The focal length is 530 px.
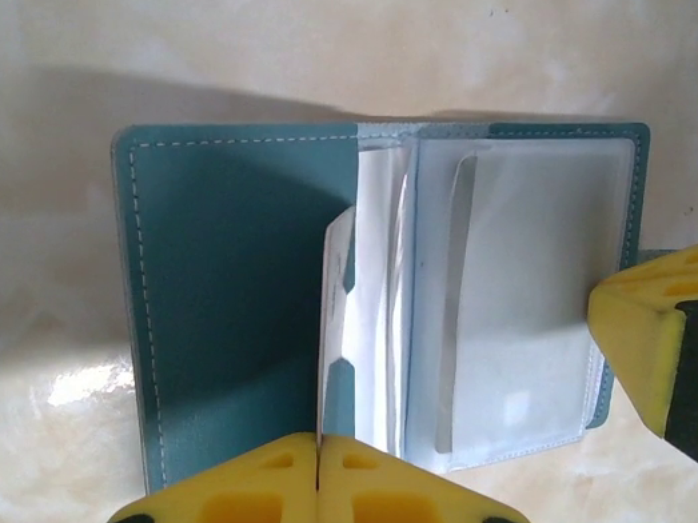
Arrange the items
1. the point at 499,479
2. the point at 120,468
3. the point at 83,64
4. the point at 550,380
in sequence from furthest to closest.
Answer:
the point at 499,479, the point at 550,380, the point at 120,468, the point at 83,64

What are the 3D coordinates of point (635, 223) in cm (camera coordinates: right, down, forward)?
(9.0, -1.2, 17.1)

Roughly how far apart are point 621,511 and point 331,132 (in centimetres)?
19.6

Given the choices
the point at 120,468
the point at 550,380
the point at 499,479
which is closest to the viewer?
the point at 120,468

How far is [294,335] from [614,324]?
0.088 metres

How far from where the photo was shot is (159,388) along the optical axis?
0.114 m

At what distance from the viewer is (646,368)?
132 mm

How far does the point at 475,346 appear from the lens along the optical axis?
0.488 feet

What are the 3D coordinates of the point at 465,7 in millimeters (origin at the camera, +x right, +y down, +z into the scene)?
(30, -66, 138)

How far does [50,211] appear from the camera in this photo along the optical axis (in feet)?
0.367

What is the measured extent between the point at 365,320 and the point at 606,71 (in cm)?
10.3

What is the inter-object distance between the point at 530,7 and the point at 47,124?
0.126 meters

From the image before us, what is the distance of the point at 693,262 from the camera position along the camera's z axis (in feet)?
0.507

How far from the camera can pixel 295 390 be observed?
12.7 cm

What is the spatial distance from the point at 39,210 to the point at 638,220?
17.1cm

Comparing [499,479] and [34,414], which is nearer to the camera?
[34,414]

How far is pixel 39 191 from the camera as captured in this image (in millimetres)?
110

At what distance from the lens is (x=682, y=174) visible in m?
0.182

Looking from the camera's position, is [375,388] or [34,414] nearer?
[34,414]

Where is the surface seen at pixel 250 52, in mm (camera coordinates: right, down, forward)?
(-23, -48, 120)

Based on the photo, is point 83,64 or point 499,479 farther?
point 499,479

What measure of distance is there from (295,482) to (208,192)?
2.53 inches

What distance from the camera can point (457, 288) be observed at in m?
0.142
